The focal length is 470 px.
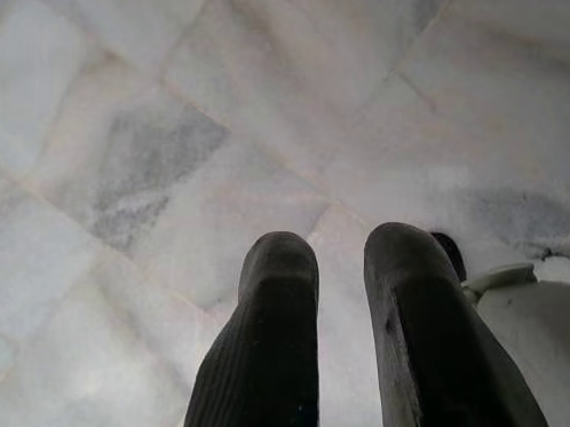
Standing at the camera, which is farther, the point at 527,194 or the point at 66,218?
the point at 66,218

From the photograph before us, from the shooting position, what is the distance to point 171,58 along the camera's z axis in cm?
71.5

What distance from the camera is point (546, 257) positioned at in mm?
600

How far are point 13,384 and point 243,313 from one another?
89.6cm

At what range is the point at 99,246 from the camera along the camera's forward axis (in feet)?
2.470

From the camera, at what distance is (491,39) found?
61.1cm

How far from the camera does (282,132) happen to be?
0.677 metres

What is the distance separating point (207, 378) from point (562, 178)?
64.8cm

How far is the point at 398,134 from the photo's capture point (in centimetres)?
64.0

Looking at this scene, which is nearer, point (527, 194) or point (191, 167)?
point (527, 194)

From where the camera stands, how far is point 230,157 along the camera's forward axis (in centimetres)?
69.6

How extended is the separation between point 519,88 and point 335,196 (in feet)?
0.907

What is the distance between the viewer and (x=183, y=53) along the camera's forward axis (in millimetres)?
710

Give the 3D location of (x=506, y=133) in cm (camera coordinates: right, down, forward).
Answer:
(28.9, -10.5, 60.9)

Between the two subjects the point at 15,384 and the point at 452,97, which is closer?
the point at 452,97

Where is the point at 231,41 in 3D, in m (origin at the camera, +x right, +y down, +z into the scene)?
(-0.076, -0.246, 0.693)

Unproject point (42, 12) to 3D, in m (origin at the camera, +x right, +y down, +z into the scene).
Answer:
(-0.376, -0.313, 0.768)

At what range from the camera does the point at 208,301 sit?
2.346 ft

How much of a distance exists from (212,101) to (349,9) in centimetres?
23.0

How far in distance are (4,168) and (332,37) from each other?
0.561 m

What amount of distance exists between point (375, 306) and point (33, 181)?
812mm
